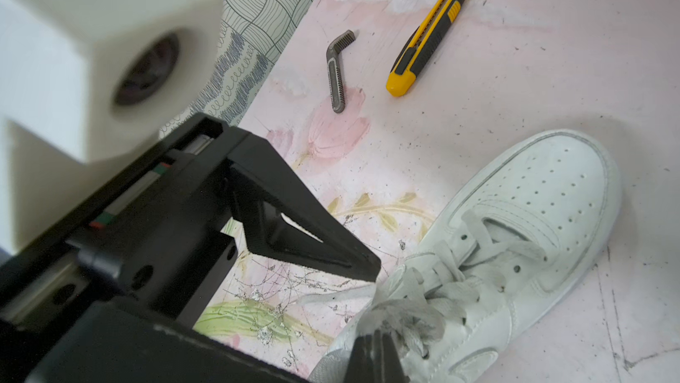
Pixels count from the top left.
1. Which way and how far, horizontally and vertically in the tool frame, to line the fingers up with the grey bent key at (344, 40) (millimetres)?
Move 41mm to the left and 85mm up.
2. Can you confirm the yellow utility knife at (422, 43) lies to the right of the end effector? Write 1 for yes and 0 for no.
1
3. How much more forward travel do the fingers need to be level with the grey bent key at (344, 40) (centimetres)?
40.1cm along the approach axis.
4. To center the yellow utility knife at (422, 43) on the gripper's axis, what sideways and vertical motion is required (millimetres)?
Go 56mm to the right and 83mm up.
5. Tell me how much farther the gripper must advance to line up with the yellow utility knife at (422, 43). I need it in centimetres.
I'd say 28.7cm.
